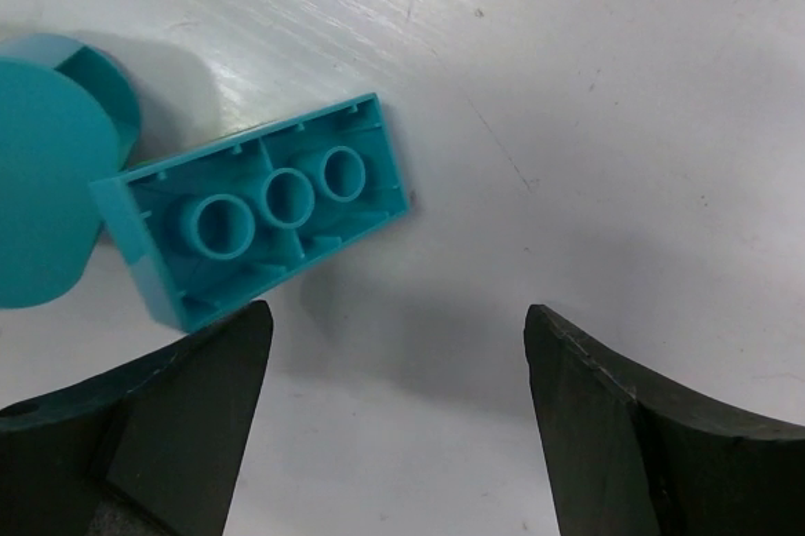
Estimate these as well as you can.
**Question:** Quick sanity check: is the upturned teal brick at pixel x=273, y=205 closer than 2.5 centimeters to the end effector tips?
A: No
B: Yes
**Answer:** A

